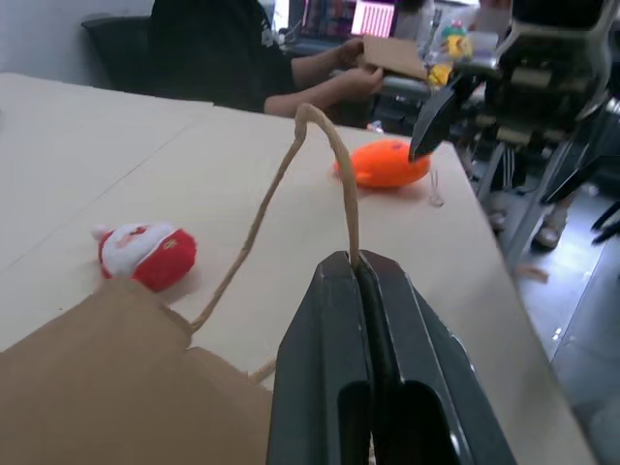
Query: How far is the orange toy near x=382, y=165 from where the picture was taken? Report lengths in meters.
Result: about 0.443m
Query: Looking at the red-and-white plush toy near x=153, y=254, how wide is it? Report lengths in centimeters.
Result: about 7.1cm
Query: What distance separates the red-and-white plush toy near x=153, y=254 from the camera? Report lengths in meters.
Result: about 0.282m
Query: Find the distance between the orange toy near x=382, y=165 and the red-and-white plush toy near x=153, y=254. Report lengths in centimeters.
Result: about 27.4cm
